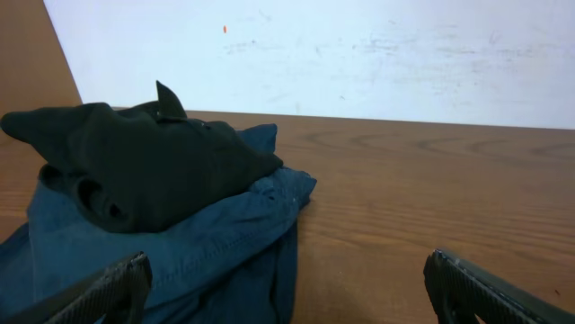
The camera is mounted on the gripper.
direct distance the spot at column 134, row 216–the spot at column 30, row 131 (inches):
5.3
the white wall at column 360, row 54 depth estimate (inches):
21.3
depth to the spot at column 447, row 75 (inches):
21.4
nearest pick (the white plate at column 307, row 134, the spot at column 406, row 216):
White plate not visible.
